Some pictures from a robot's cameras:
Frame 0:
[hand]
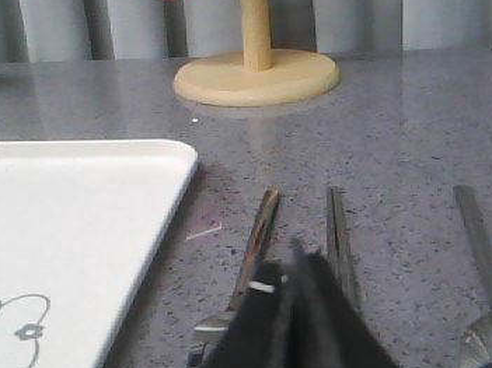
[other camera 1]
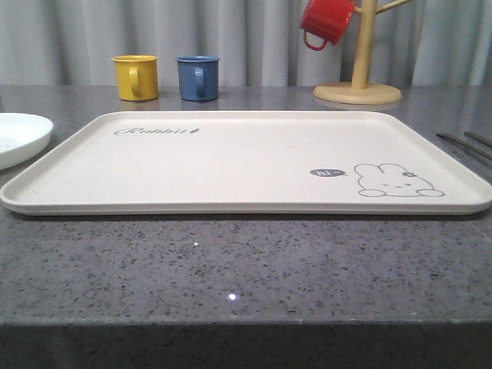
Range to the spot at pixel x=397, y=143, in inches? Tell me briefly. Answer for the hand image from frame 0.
18.2 inches or so.

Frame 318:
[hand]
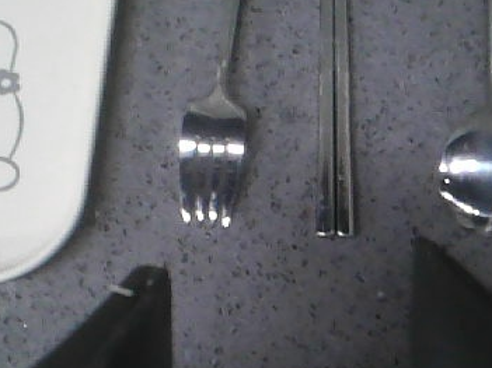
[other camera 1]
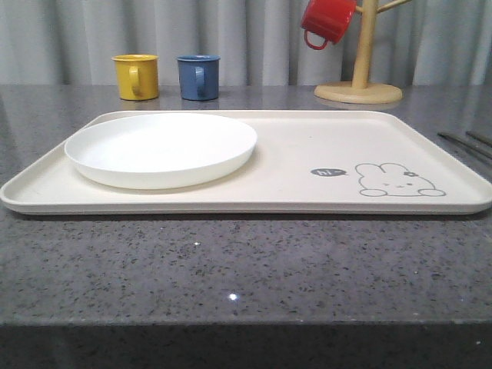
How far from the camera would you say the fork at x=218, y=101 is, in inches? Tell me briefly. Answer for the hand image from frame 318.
Approximately 10.4 inches.

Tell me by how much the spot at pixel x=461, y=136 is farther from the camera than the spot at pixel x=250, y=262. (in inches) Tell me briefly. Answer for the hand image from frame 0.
Around 5.2 inches deeper.

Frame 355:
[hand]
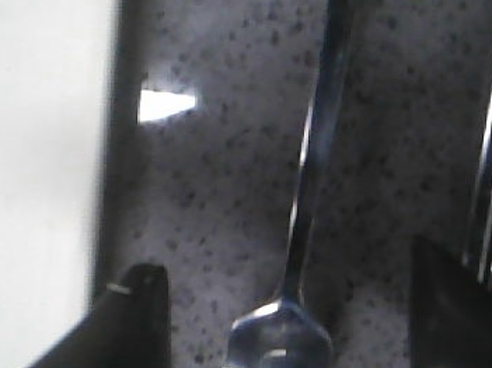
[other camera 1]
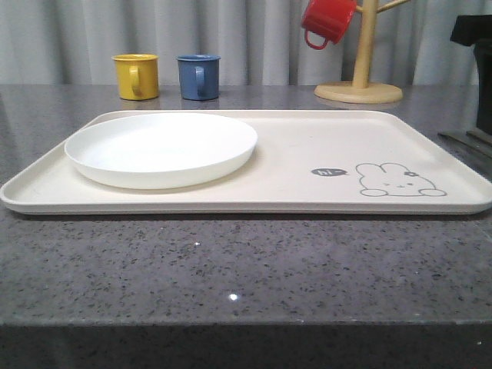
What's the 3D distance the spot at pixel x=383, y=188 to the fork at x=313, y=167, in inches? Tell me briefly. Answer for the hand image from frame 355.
0.7 inches

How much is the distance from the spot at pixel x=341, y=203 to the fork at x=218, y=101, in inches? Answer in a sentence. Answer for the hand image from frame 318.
My estimate is 2.4 inches.

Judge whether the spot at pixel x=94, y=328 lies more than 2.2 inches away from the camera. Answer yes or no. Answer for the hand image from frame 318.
Yes

